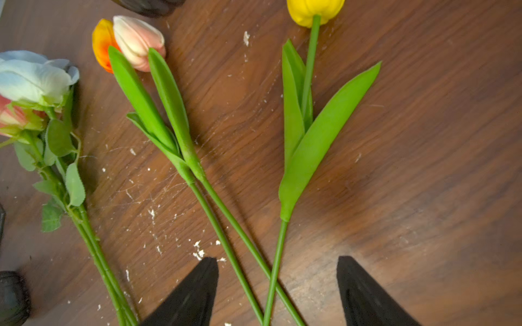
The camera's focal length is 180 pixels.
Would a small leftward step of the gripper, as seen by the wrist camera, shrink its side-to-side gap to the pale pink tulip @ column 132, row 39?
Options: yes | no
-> yes
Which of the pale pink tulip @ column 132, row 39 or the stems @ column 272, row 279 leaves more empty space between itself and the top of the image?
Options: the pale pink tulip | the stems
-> the stems
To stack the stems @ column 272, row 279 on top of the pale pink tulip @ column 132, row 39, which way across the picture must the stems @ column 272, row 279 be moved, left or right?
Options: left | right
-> left
